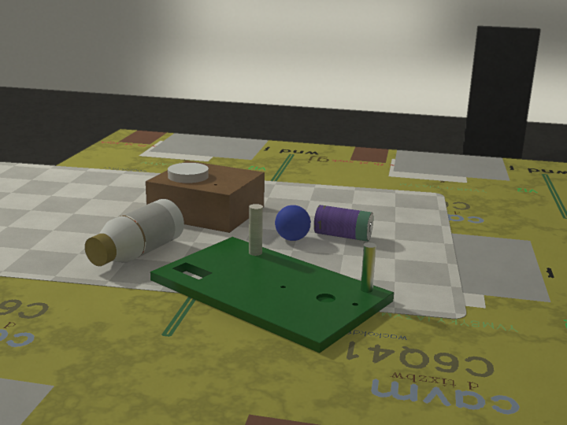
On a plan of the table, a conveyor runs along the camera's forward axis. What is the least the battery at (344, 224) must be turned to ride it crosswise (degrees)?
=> 20
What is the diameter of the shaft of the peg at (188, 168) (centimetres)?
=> 4.8
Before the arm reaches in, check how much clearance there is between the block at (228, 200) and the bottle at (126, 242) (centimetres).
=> 4.2
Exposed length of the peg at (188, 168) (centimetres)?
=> 1.0
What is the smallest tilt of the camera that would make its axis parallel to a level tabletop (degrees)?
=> 21
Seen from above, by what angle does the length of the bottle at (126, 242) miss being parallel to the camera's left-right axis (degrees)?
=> 59
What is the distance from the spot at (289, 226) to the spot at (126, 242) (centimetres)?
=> 17.5
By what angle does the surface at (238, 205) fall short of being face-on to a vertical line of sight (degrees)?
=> 90
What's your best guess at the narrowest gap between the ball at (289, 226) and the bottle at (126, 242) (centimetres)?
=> 10.0
